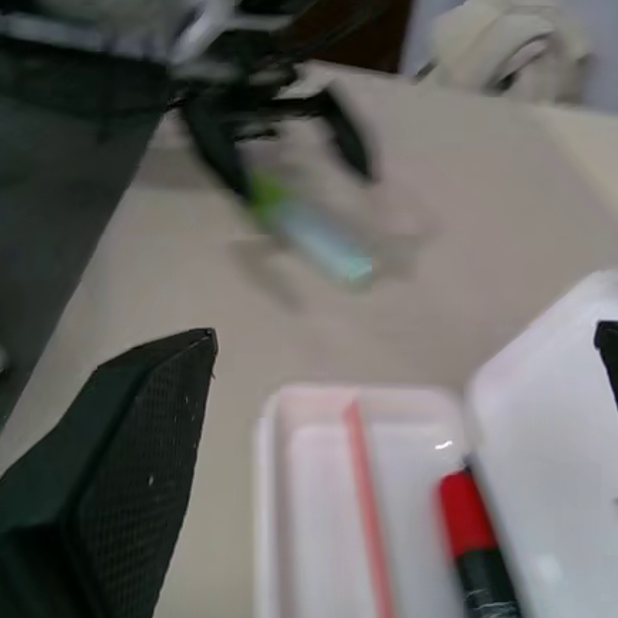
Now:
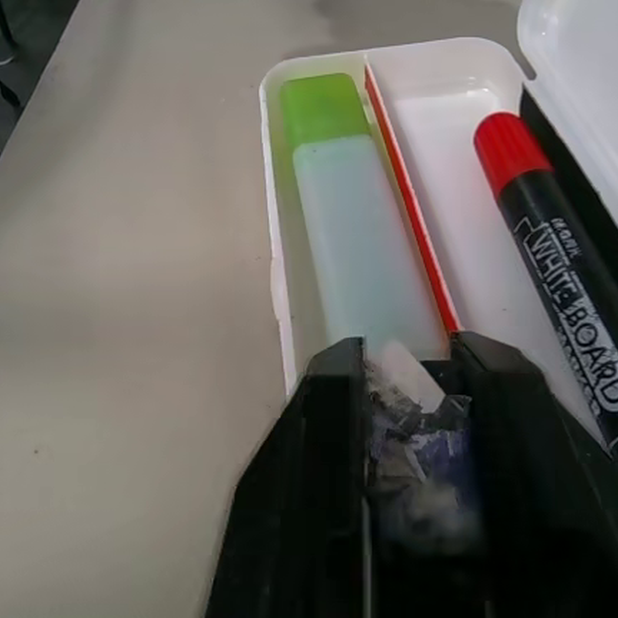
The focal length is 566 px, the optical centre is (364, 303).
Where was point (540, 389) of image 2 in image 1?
on the gripper
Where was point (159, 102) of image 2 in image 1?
hidden
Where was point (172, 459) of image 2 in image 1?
out of view
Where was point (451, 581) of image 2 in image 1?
out of view
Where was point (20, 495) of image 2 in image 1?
out of view
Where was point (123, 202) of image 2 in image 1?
hidden
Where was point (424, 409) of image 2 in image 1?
out of view
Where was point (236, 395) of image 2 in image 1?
out of view
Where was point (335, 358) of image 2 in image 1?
on the gripper
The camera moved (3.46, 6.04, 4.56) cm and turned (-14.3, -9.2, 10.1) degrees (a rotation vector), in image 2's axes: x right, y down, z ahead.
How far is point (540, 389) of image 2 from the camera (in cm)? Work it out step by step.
In image 1: it moves with the camera, so can't triangulate
Estimated depth ≈ 7.4 cm
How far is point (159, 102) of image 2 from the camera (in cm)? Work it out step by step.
In image 1: hidden, so can't triangulate
Estimated depth ≈ 23.0 cm
